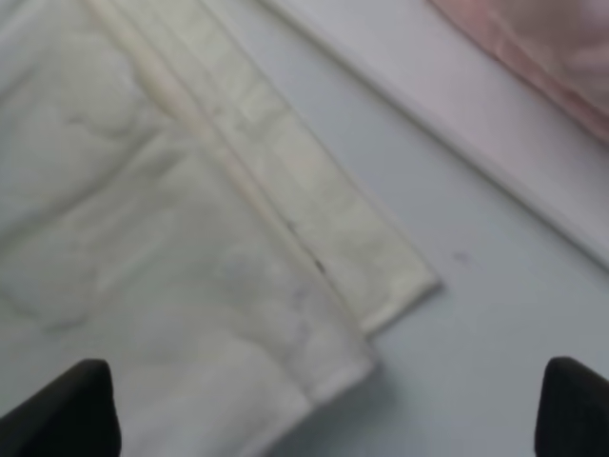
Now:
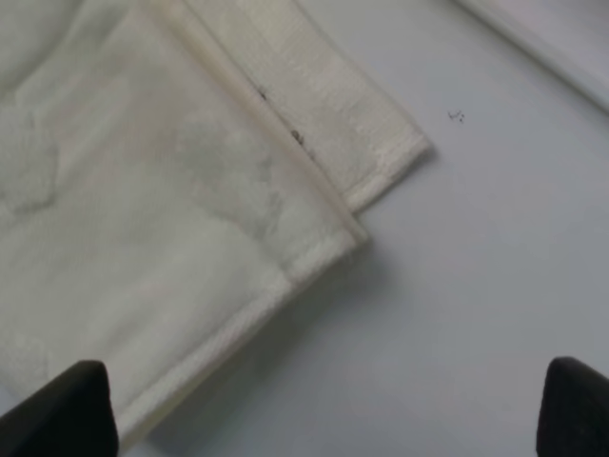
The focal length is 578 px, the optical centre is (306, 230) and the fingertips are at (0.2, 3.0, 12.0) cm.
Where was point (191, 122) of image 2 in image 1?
[231, 253]
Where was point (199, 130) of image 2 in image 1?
[239, 261]
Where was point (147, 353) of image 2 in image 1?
out of view
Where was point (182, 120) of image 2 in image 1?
[223, 251]
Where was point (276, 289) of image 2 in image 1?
[296, 412]
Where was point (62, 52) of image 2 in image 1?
[117, 184]
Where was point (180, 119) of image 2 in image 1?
[221, 250]
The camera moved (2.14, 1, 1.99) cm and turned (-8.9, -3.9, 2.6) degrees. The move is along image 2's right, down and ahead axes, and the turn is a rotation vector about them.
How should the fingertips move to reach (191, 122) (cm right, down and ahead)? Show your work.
Match in image 1: (231, 253)
Lens distortion: small
With the camera's turn undone = (231, 253) rotated by (8.9, 3.9, -2.6) degrees = (270, 166)
Disparity in x = 270 - 191 = 79 px
Pixels from centre = 270 - 306 = -36 px
Depth = (focal length * move right - pixels from centre * move ahead) / disparity = (578 * 2.14 - (-36) * 1.99) / 79 = (1236.92 - (-71.64)) / 79 = 1308.56 / 79 = 16.6 cm
Right of the camera = (x - centre x) * depth / focal length = (191 - 306) * 16.6 / 578 = -3.3 cm
Down from the camera = (y - centre y) * depth / focal length = (122 - 230) * 16.6 / 578 = -3.1 cm
From the fingertips = (right, down, depth) - fingertips = (-3.3, -3.1, 16.6) - (0.2, 3.0, 12.0) = (-3.5, -6.1, 4.6) cm
Between the fingers? no
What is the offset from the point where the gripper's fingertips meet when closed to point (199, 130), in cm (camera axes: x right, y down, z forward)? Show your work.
Match in image 1: (239, 261)
Lens distortion: small
With the camera's turn undone = (239, 261) rotated by (8.9, 3.9, -2.6) degrees = (278, 173)
Disparity in x = 278 - 199 = 79 px
Pixels from centre = 278 - 306 = -28 px
Depth = (focal length * move right - pixels from centre * move ahead) / disparity = (578 * 2.14 - (-28) * 1.99) / 79 = (1236.92 - (-55.72)) / 79 = 1292.64 / 79 = 16.4 cm
Right of the camera = (x - centre x) * depth / focal length = (199 - 306) * 16.4 / 578 = -3.0 cm
Down from the camera = (y - centre y) * depth / focal length = (130 - 230) * 16.4 / 578 = -2.8 cm
From the fingertips = (right, down, depth) - fingertips = (-3.0, -2.8, 16.4) - (0.2, 3.0, 12.0) = (-3.2, -5.8, 4.4) cm
Between the fingers? no
